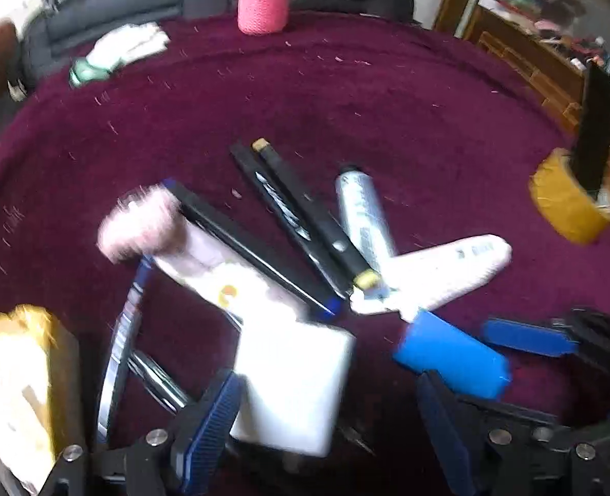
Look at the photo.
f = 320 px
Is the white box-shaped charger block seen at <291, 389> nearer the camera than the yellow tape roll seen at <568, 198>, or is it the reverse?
the white box-shaped charger block

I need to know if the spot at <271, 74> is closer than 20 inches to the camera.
yes

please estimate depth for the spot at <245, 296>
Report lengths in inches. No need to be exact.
6 inches

